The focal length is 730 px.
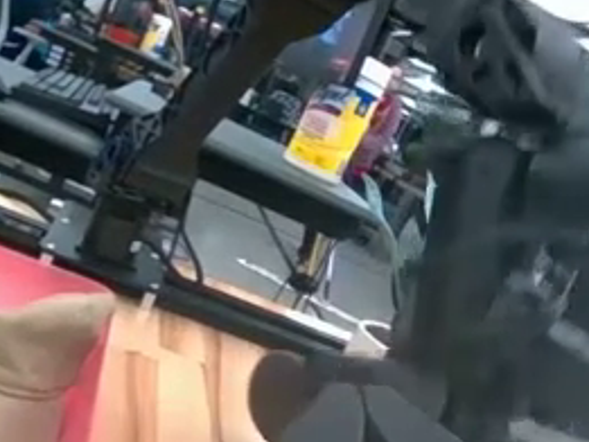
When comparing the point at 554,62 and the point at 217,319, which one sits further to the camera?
the point at 217,319

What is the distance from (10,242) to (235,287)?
288mm

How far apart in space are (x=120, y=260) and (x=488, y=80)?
0.500m

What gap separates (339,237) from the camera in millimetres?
1177

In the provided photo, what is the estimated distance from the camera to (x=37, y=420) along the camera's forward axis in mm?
418

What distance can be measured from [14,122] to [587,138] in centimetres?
90.5

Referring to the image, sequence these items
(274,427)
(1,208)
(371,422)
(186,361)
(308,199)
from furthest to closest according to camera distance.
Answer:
(308,199), (1,208), (186,361), (274,427), (371,422)

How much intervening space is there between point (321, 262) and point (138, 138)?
826 mm

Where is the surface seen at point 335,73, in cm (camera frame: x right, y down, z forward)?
(6.1, -21.9, 112.4)

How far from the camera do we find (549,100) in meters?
0.351

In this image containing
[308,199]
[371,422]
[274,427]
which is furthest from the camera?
[308,199]

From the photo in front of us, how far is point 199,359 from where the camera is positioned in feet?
2.219

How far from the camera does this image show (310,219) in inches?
45.48

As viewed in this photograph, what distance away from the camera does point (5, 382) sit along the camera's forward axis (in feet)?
1.393

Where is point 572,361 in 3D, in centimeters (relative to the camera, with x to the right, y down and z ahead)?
(12.4, 6.3, 32.1)

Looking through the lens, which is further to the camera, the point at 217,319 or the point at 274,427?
the point at 217,319

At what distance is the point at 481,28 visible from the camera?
1.215 ft

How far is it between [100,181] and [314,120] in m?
0.556

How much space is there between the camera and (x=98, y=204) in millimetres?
742

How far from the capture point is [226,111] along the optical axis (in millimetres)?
673

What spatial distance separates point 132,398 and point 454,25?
354 millimetres

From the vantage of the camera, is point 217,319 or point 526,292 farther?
point 217,319

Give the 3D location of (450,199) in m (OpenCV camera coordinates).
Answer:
(0.075, -0.010, 0.355)
